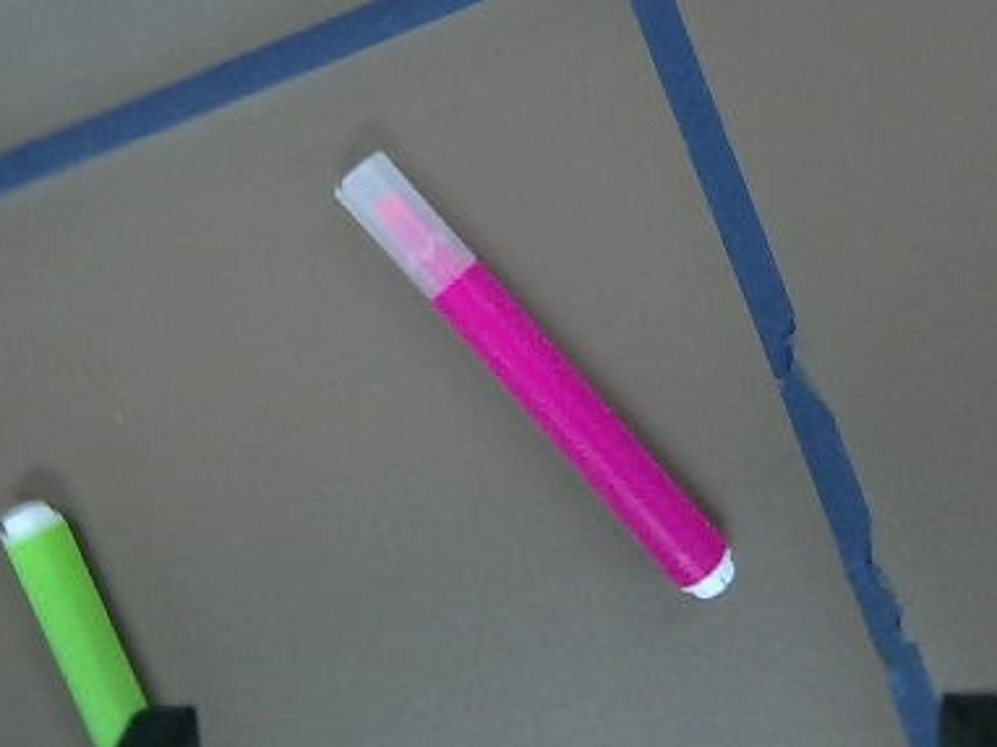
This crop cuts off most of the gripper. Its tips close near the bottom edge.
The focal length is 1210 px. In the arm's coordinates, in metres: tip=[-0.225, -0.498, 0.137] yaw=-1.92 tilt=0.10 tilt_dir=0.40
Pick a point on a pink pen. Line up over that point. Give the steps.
Pink pen: pixel (672, 528)
Going straight down, the gripper lands at: (561, 504)
Gap right in the picture ~ 0.026 m
Gap up in the picture ~ -0.003 m
Picture right, in the arm's axes = (cos(yaw), sin(yaw)) = (cos(-1.92), sin(-1.92)) = (-0.342, -0.940)
Picture up, in the arm's axes = (-sin(yaw), cos(yaw)) = (0.940, -0.342)
Move = gap right * picture right + gap up * picture up = 0.026 * (-0.342, -0.940) + (-0.003) * (0.940, -0.342) = (-0.012, -0.023) m
New position = tip + move = (-0.225, -0.498) + (-0.012, -0.023) = (-0.237, -0.521) m
Length of the move = sqrt((-0.012)**2 + (-0.023)**2) = 0.026 m
Lined up before the move (within 0.02 m)? 0.026 >= 0.02, so no
